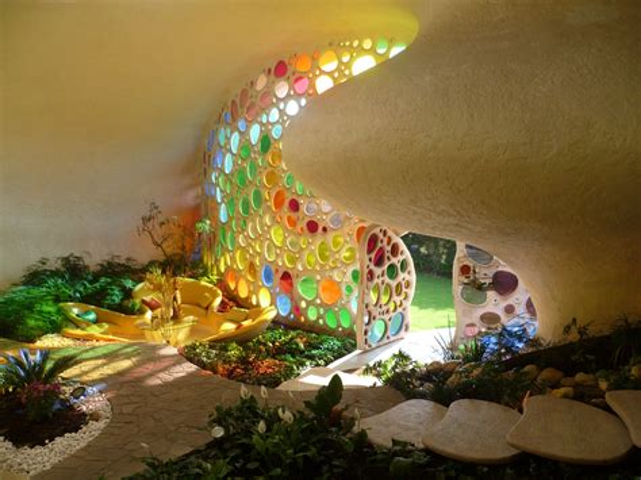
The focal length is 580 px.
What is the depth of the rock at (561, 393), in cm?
323.2
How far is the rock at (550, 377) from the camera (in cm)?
359.1
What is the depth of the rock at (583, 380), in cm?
347.1
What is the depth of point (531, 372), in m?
3.674
